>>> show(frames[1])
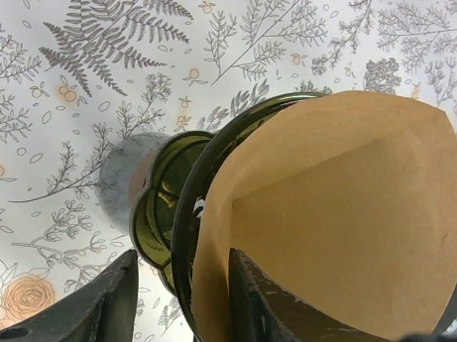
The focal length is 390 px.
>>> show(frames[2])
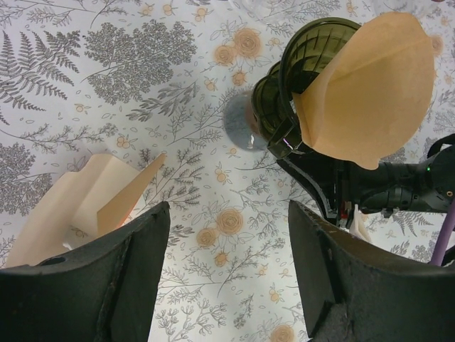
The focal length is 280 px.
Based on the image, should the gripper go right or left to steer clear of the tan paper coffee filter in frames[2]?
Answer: left
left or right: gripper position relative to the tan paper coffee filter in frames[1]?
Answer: left
